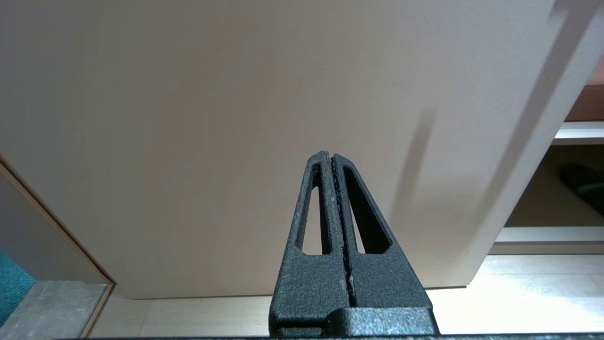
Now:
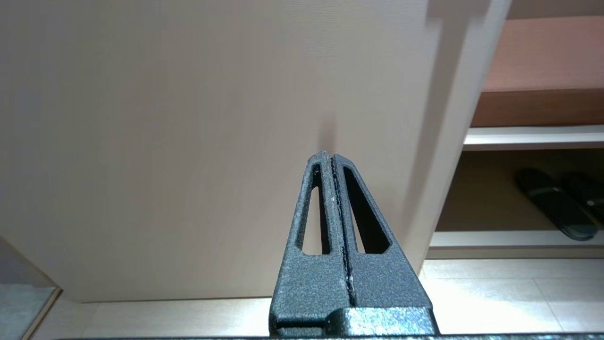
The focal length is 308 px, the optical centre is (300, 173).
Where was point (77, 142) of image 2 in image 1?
[168, 136]
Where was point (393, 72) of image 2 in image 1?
[503, 65]
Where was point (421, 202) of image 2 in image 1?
[499, 197]
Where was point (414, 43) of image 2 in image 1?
[532, 36]
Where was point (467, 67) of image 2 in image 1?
[580, 60]
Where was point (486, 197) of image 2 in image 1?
[533, 193]
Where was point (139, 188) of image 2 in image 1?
[221, 183]
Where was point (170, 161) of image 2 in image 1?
[258, 155]
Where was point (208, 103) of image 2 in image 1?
[311, 96]
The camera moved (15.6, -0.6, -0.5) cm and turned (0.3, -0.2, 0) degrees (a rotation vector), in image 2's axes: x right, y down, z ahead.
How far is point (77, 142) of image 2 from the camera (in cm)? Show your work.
Match in image 1: (168, 136)
Lens distortion: small
With the camera's turn undone = (168, 136) rotated by (-0.3, 0.2, 0) degrees = (169, 138)
Shift in x = 169 − 77 = 92 px
Pixels from centre = 169 − 300 = -131 px
Depth = (focal length × move right − pixels from centre × move ahead) / shift = (308 × 15.6 − (-131) × (-0.5)) / 92 = (4804.8 − 65.5) / 92 = 4739.3 / 92 = 51.5 cm
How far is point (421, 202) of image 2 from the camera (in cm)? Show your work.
Match in image 1: (499, 197)
Lens distortion: small
With the camera's turn undone = (499, 197) rotated by (-0.3, 0.2, 0) degrees = (501, 199)
Shift in x = 501 − 421 = 80 px
Pixels from centre = 501 − 300 = 201 px
Depth = (focal length × move right − pixels from centre × move ahead) / shift = (308 × 15.6 − 201 × (-0.5)) / 80 = (4804.8 − (-100.5)) / 80 = 4905.3 / 80 = 61.3 cm
